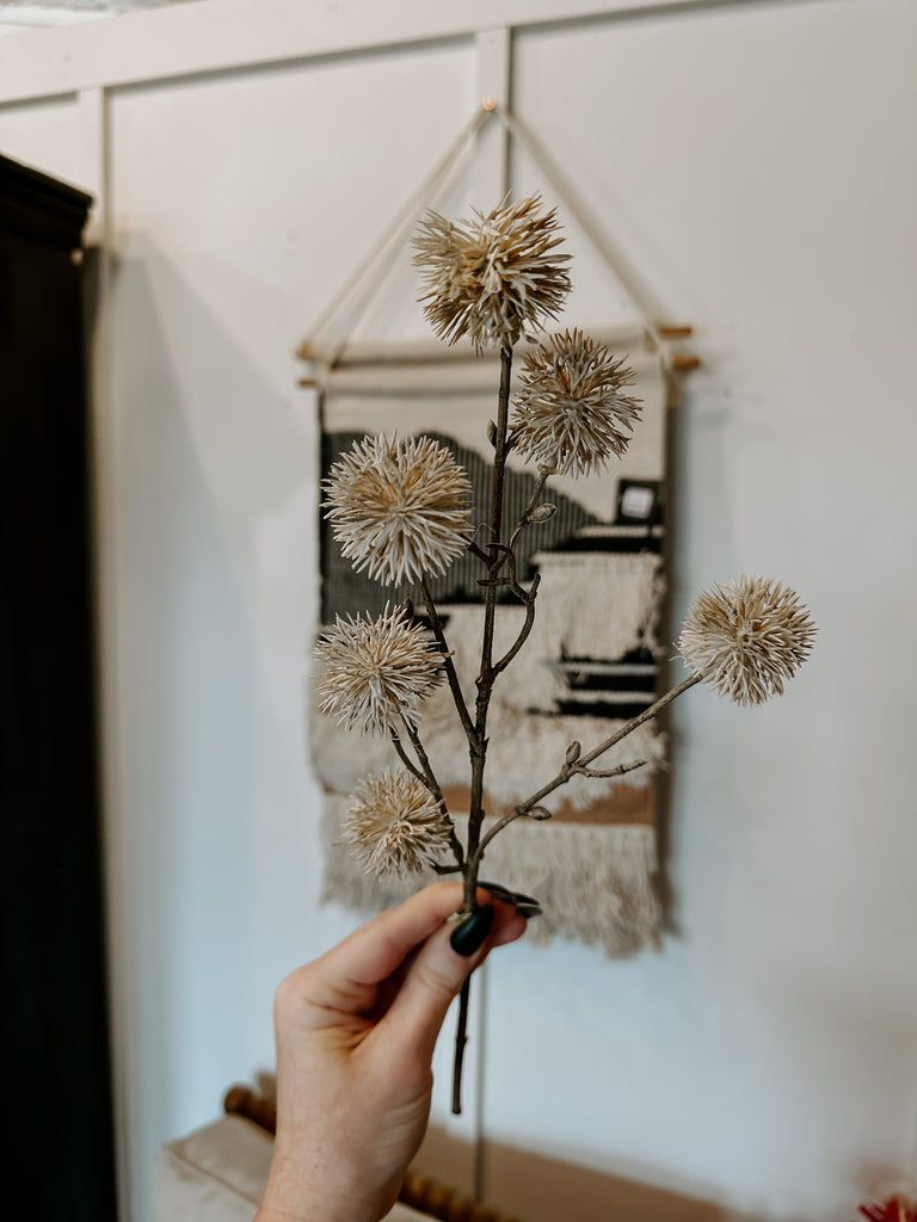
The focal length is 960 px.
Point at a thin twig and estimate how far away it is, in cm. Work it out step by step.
Location: (583, 767)
Edges: (468, 856), (701, 677)
Apparent size = sqrt((701 - 468)^2 + (856 - 677)^2) = 294 px
Real size: about 15.1 cm
Depth = focal length * real size / apparent size = 960 * 15.1 / 294 = 49.3 cm
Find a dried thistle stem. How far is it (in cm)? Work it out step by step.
Location: (482, 711)
Edges: (459, 1115), (508, 351)
Apparent size = sqrt((508 - 459)^2 + (1115 - 351)^2) = 766 px
Real size: about 39.9 cm
Depth = focal length * real size / apparent size = 960 * 39.9 / 766 = 50.0 cm
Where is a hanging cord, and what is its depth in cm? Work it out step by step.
Location: (391, 246)
Edges: (307, 358), (486, 106)
Apparent size = sqrt((486 - 307)^2 + (358 - 106)^2) = 309 px
Real size: about 31.1 cm
Depth = focal length * real size / apparent size = 960 * 31.1 / 309 = 96.6 cm
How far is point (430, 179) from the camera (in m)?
0.94
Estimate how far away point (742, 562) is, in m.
0.91
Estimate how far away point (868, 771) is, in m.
0.89
